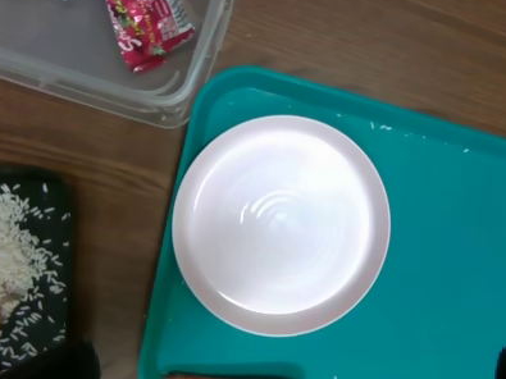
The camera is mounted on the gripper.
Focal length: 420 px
1. Versus the white plate seen at (281, 222), is the tray seen at (472, 292) further right or further left in the image? Format: JSON
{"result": "right"}
2. can you tell me if the tray seen at (472, 292) is down or up from the white plate seen at (281, 222) in the picture? Format: JSON
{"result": "down"}
